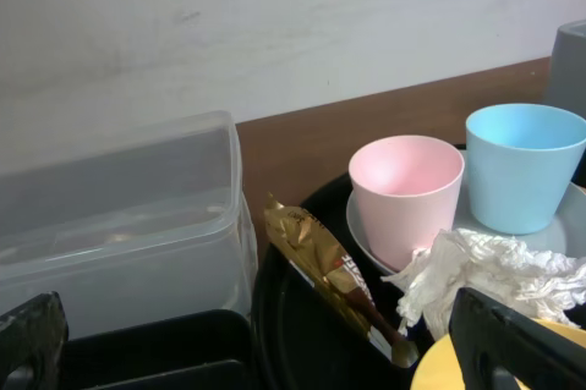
### How would the gripper need to translate, in its own coordinates, for its tips to touch the shallow black tray located at <316, 355>, in m?
Right: 0.037 meters, down: 0.153 meters and forward: 0.112 meters.

### I want to know the distance between the gripper fingertips and the white tissue located at <542, 281>. Use m.
Approximately 0.202 meters.

### my fingertips and the pale plate located at <574, 236>, less than 0.6 meters apart?
Yes.

### Quick one: is the pink cup located at <405, 169> leftward of the tool tip?
No.

